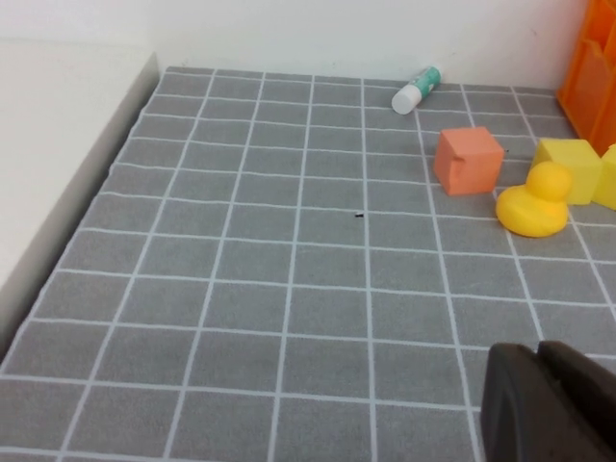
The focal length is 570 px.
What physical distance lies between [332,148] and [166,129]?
145 millimetres

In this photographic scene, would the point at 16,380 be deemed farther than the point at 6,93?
No

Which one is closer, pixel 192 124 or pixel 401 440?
pixel 401 440

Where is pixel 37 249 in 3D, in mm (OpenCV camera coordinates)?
(-175, 11, 373)

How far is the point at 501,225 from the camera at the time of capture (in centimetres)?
41.0

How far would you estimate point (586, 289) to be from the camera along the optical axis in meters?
0.364

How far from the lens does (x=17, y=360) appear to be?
1.032ft

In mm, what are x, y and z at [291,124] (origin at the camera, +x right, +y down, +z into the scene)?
(-16, -98, 516)

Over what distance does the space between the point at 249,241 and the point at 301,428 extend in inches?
5.72

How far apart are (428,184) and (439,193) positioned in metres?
0.014

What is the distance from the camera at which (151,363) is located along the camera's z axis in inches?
12.40

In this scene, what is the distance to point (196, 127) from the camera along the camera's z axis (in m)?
0.507

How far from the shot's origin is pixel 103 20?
576 mm

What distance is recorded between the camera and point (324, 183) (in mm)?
448

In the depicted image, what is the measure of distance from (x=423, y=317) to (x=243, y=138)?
0.238 m

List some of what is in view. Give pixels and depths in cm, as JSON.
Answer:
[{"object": "yellow duck", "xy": [535, 200], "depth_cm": 39.2}]

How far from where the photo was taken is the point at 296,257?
0.382m
